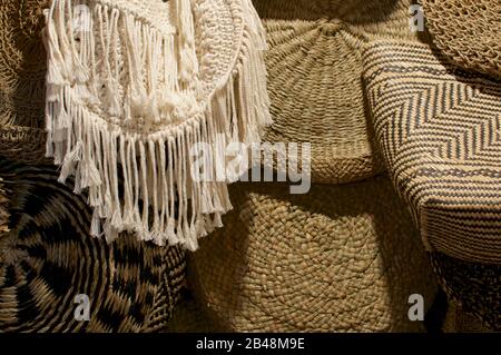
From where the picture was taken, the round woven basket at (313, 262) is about 1.60 metres away.
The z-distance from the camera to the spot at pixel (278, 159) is 1.56 metres.
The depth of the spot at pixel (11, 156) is 1.48 metres.
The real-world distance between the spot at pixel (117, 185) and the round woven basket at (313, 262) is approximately 0.34 metres.
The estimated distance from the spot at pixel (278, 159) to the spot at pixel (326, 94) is 0.11 metres.
